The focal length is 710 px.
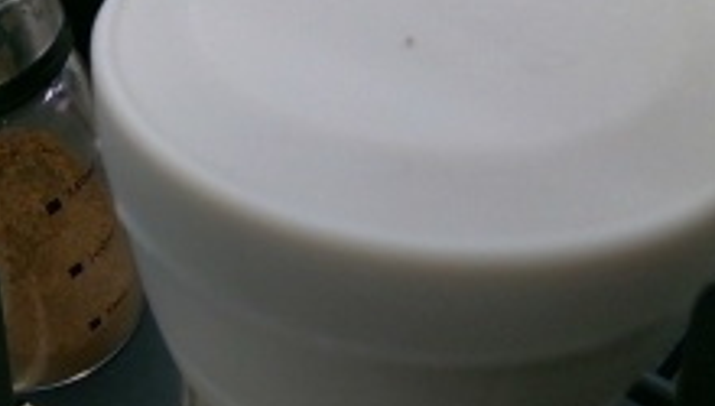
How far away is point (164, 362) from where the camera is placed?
0.200 m

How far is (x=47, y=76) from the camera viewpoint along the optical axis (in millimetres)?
149

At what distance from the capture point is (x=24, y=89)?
0.475 ft

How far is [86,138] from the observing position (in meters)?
0.163

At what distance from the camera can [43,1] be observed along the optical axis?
149 mm

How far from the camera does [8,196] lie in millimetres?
151

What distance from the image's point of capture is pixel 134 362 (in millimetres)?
199

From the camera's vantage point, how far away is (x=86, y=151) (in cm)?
16.3

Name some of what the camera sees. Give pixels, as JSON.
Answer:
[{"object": "white-lidded jar", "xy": [437, 232]}]
